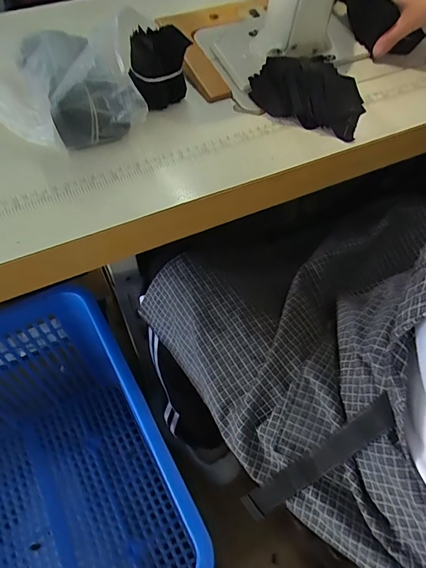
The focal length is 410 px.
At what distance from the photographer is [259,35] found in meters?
0.534

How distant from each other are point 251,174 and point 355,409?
9.98 inches

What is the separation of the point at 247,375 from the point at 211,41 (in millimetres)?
452

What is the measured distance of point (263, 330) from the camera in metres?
0.460

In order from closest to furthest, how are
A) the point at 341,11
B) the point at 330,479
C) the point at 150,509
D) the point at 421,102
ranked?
the point at 330,479, the point at 421,102, the point at 341,11, the point at 150,509

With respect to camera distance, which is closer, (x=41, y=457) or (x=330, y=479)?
(x=330, y=479)

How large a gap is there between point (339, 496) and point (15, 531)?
0.569 m

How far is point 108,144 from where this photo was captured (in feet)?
1.503

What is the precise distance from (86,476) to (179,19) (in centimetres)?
73.5

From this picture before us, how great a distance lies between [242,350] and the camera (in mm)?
450

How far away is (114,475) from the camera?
27.74 inches

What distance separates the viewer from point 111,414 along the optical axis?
763 millimetres

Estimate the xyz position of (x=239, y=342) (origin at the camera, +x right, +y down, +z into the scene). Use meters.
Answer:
(0.030, 0.066, 0.455)

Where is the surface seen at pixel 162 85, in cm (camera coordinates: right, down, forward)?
(-6.1, -23.7, 48.5)

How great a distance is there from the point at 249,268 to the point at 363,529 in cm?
35.4

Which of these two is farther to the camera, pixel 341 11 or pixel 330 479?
pixel 341 11

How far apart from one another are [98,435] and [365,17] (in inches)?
30.95

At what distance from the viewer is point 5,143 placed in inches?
17.96

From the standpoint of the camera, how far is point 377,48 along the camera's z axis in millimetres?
547

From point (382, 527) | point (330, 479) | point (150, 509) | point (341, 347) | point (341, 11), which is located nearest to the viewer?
point (382, 527)

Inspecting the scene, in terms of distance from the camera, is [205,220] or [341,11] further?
[341,11]

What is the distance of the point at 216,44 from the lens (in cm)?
55.2

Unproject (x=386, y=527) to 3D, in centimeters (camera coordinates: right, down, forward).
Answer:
(14.7, 20.5, 34.1)
